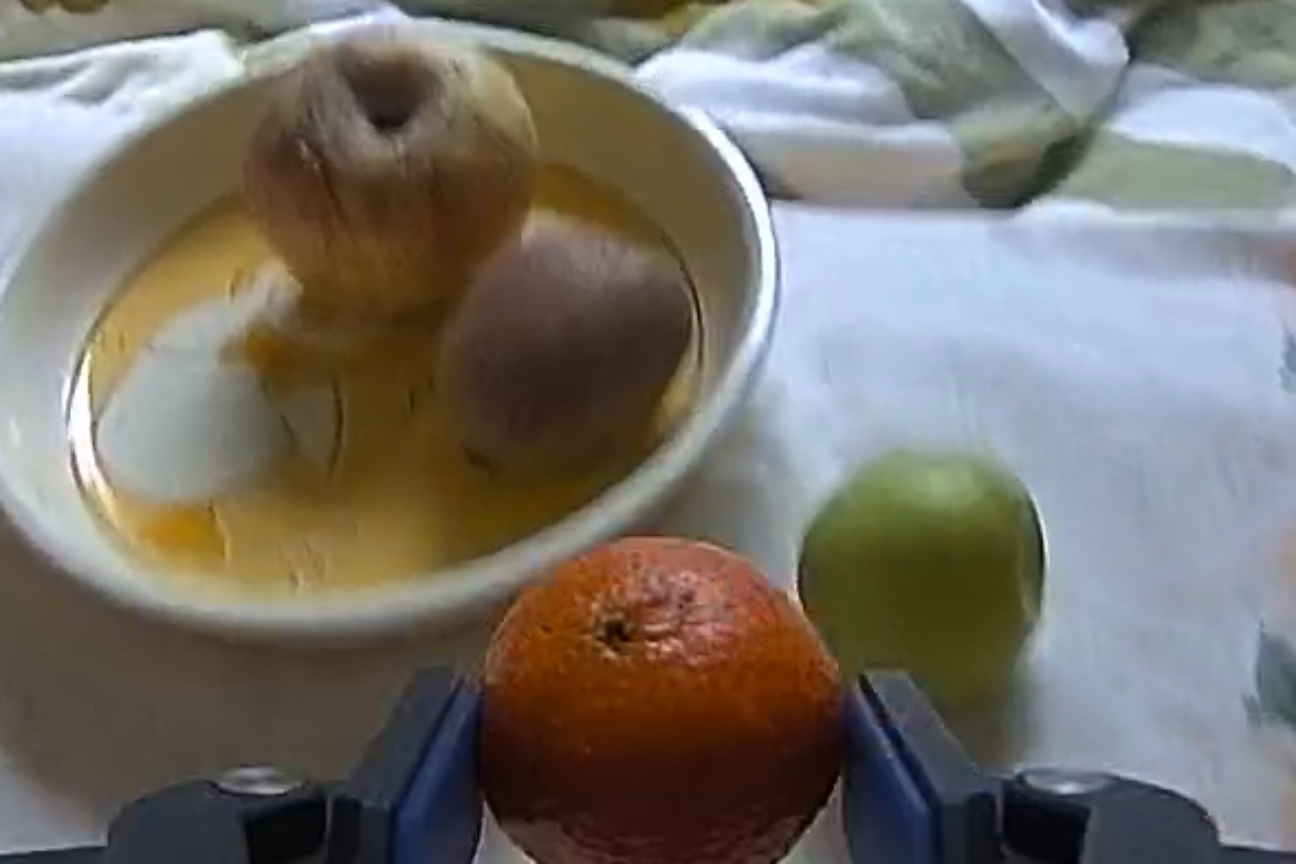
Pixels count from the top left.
1. For a person standing where the camera is and facing the same way, which hand, right or left, is farther from the small green apple at (927, 570)?
A) left
B) right
A) left
2. The kiwi is not as close as the small green apple at (927, 570) to which side edge of the photo, left or right?
A) right
B) left
A) right
3. If a banner gradually covered the image from the top down, which of the small green apple at (927, 570) or the kiwi would be hidden first?
A) the kiwi
B) the small green apple
A) the kiwi
